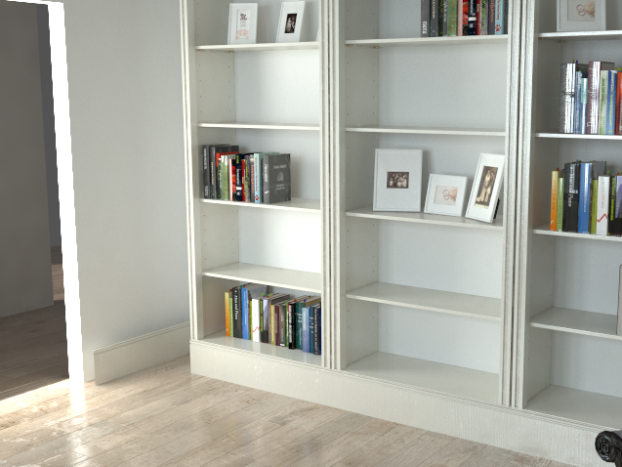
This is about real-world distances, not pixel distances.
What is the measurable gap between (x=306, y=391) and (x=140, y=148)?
1.68m

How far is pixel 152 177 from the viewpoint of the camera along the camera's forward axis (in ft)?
16.7

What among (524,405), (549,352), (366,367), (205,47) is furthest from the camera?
(205,47)

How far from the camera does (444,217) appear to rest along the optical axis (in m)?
4.00

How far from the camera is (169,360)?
5.18 meters

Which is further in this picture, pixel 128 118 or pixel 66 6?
pixel 128 118

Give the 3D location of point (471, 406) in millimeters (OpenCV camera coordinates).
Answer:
(721, 781, 3856)

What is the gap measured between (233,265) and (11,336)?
1.72m

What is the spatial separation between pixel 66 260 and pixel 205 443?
1412 millimetres

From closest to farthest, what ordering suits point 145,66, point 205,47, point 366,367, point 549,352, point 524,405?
point 524,405 → point 549,352 → point 366,367 → point 205,47 → point 145,66

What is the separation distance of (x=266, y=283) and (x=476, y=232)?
45.5 inches

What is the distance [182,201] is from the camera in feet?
17.3

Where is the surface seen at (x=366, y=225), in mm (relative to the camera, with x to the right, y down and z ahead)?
(285, -42, 4409)

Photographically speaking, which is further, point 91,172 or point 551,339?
point 91,172

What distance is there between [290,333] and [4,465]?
5.05 feet

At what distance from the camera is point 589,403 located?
3.75m

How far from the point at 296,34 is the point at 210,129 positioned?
742 millimetres

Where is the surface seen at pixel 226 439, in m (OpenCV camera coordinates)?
(-0.38, 0.93, 3.98)

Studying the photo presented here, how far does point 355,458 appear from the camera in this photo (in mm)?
3726

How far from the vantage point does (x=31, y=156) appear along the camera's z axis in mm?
6329

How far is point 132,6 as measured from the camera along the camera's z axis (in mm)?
4846

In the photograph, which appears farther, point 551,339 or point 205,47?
point 205,47

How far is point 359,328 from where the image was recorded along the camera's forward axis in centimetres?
444
